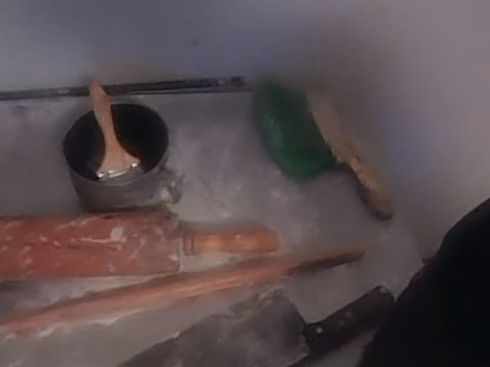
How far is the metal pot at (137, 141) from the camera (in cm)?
79.5
